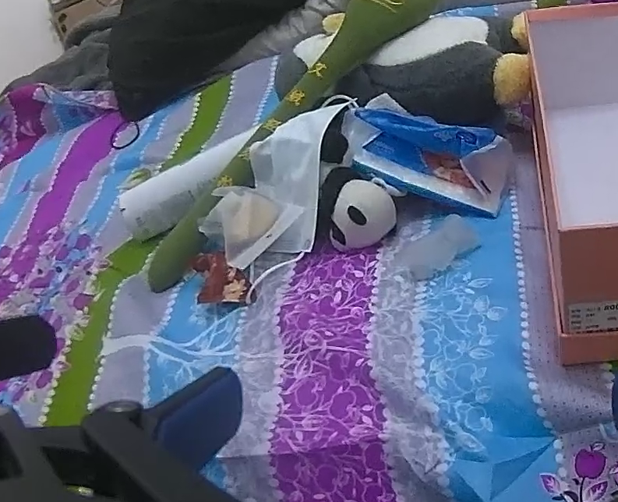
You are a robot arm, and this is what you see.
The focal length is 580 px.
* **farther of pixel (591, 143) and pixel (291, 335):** pixel (591, 143)
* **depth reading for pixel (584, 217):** 44.2 cm
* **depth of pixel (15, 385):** 50.7 cm
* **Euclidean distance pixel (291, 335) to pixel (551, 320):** 19.4 cm
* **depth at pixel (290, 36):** 81.7 cm
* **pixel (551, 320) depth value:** 37.9 cm
